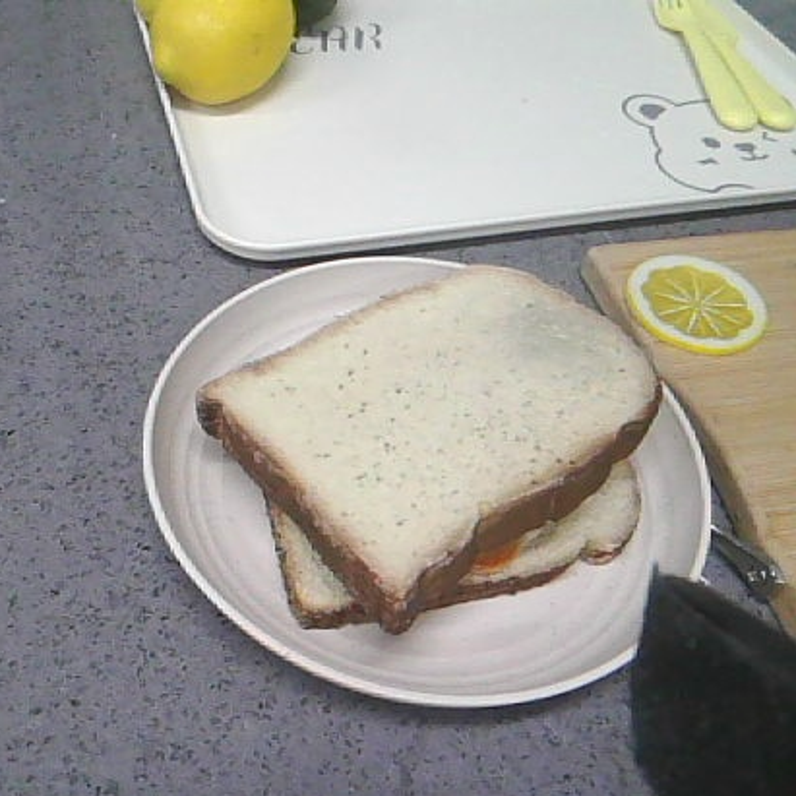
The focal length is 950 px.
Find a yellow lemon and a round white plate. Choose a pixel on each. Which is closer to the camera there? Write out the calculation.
Yellow lemon: at (217, 49), depth ≈ 47.6 cm
Round white plate: at (537, 643), depth ≈ 31.0 cm
Comparison: 31.0 < 47.6
Answer: round white plate
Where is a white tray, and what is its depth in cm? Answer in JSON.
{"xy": [425, 121], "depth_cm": 51.8}
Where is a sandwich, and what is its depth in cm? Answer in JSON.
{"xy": [450, 417], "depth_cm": 31.0}
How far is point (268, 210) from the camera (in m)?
0.456
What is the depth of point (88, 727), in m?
0.287
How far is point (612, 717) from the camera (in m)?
0.300
